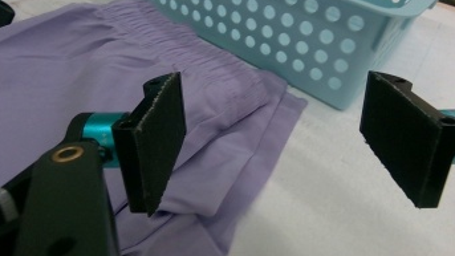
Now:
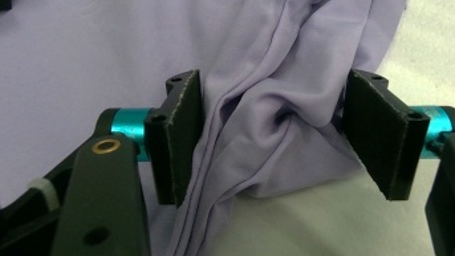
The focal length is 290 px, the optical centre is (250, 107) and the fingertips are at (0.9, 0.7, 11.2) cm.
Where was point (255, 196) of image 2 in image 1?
out of view
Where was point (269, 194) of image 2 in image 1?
out of view
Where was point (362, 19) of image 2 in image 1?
[251, 151]
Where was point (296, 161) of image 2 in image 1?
[175, 241]
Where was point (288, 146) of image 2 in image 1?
[169, 230]
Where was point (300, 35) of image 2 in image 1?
[205, 150]
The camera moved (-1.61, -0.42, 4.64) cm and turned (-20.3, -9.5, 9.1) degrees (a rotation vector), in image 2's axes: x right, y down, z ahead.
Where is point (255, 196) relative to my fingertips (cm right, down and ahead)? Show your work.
Match in image 1: out of view, so can't triangulate
Depth by eye ≈ 9.6 cm
Right of the camera = (x - centre x) · depth / focal length = (255 - 250) · 9.6 / 290 = 0.2 cm
Down from the camera = (y - centre y) · depth / focal length = (196 - 107) · 9.6 / 290 = 2.9 cm
Offset = (right, down, depth) - fingertips = (0.2, 2.9, 9.6) - (0.9, 0.7, 11.2) = (-0.7, 2.2, -1.6) cm
Is that point where the fingertips would close? maybe
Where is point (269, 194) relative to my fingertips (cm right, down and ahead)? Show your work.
Match in image 1: out of view, so can't triangulate
Depth by eye ≈ 9.3 cm
Right of the camera = (x - centre x) · depth / focal length = (269 - 250) · 9.3 / 290 = 0.6 cm
Down from the camera = (y - centre y) · depth / focal length = (194 - 107) · 9.3 / 290 = 2.8 cm
Offset = (right, down, depth) - fingertips = (0.6, 2.8, 9.3) - (0.9, 0.7, 11.2) = (-0.3, 2.1, -1.9) cm
Is that point where the fingertips would close? maybe
